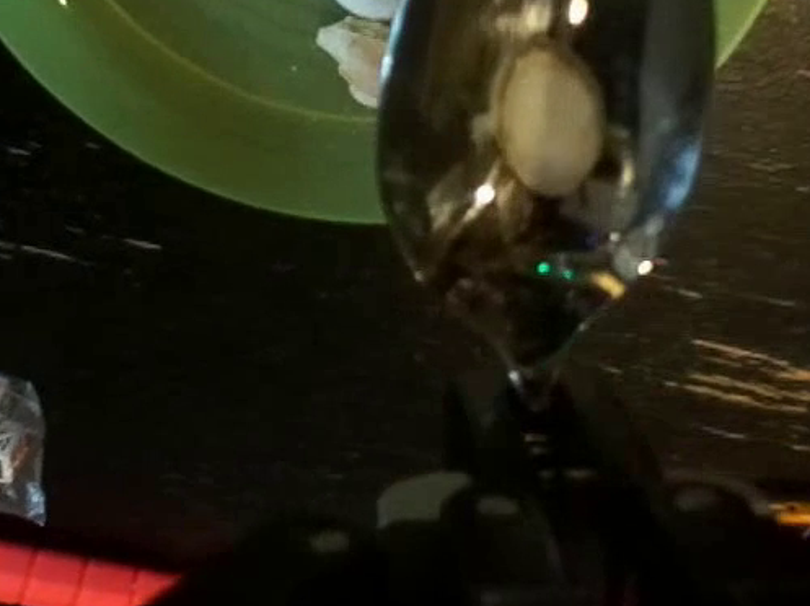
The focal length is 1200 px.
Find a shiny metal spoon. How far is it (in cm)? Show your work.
Pixel: (553, 33)
Endpoints: (388, 66), (700, 124)
Apparent size = √((700 − 388)² + (124 − 66)²) = 317 px
Actual size ≈ 3.9 cm
Distance from the camera = focal length × actual size / apparent size = 1200 × 3.9 / 317 = 14.8 cm
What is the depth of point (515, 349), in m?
0.157
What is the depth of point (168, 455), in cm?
41.3
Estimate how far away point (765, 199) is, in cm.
30.9
